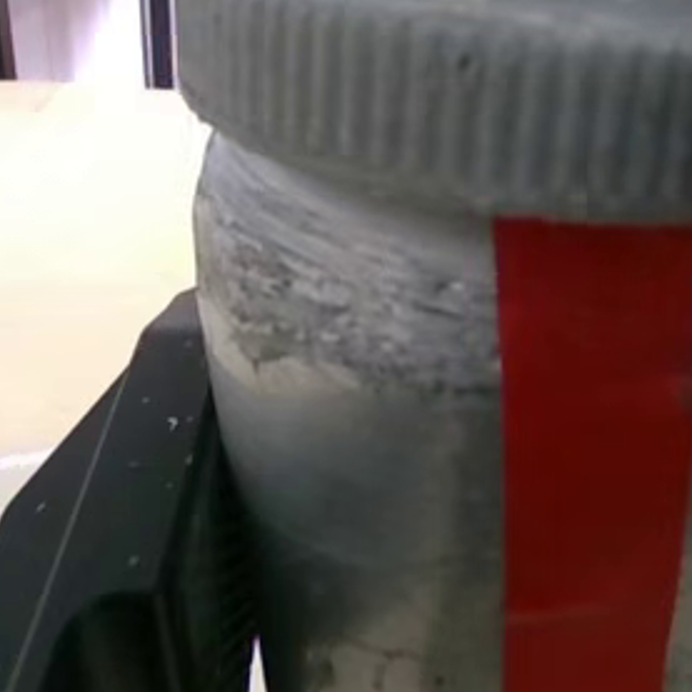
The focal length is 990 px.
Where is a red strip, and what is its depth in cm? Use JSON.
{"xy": [595, 298], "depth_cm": 5.3}
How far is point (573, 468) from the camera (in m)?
0.055
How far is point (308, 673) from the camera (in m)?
0.068
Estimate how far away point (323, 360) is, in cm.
5.8
